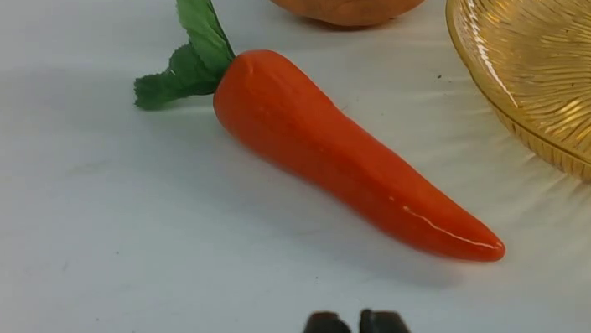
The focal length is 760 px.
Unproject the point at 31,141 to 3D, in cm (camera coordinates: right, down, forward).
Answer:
(-11.7, -1.1, 34.6)

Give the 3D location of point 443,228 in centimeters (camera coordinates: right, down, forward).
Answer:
(5.3, 2.2, 26.9)

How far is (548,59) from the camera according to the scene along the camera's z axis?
0.36 m

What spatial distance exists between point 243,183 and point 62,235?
74 millimetres

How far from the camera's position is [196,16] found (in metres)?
0.35

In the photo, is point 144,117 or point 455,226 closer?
point 455,226

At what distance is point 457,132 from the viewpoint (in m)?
0.34

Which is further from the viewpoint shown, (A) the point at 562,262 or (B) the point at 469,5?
(B) the point at 469,5

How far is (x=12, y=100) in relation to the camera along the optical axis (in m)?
0.37

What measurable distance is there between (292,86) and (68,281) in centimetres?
11.4

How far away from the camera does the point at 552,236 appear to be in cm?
29.0

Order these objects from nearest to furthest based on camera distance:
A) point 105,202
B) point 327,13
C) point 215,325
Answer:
point 215,325 < point 105,202 < point 327,13

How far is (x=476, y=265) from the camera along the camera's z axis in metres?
0.28

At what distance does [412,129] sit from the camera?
1.122 feet

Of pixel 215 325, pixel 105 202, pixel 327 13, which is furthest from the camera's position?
pixel 327 13

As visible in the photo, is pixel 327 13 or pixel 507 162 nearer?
pixel 507 162

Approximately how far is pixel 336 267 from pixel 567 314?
84mm

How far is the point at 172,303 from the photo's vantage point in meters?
0.27

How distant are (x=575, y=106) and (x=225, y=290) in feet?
0.60

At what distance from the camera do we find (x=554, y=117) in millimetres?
333

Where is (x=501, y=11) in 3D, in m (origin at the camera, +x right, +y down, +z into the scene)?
(0.102, -0.077, 0.370)

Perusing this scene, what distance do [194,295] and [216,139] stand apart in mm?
89

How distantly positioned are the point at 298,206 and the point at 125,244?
6.9 centimetres
